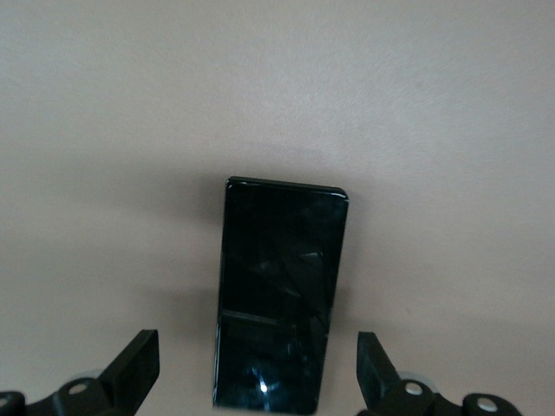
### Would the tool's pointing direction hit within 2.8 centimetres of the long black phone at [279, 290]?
yep

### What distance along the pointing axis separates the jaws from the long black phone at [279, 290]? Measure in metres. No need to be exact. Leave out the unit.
0.04

